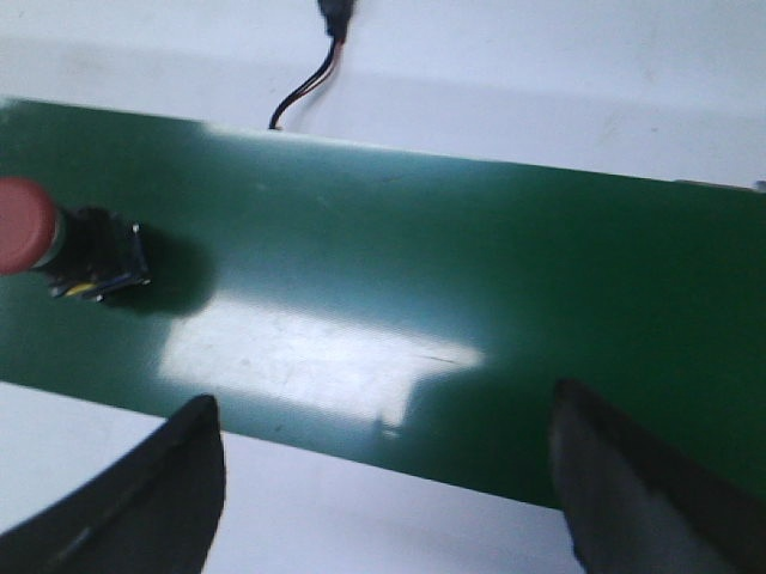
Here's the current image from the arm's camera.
vertical fingertip jog to the red button at x=28, y=209 in wrist frame:
Up 2 cm.
the red button at x=28, y=209 distance along gripper axis:
9 cm.
